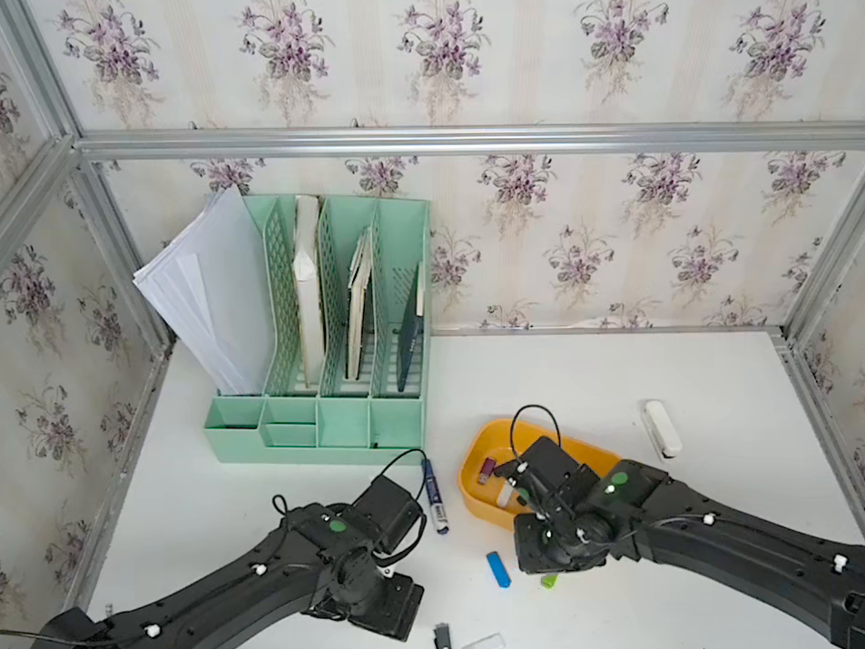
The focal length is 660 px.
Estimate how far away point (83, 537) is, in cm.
101.1
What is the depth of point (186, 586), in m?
0.51
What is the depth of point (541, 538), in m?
0.75
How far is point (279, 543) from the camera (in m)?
0.56
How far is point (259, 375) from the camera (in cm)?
107.9
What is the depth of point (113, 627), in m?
0.45
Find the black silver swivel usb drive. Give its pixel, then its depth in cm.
(442, 634), 87.3 cm
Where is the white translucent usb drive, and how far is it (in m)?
(486, 644), 0.867 m
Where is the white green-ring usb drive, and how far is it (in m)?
(456, 600), 0.907 m
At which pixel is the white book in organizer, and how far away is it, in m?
(312, 362), 1.075 m
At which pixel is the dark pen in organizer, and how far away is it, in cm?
(401, 376), 112.2 cm
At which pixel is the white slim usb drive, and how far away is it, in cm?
(537, 633), 88.2 cm
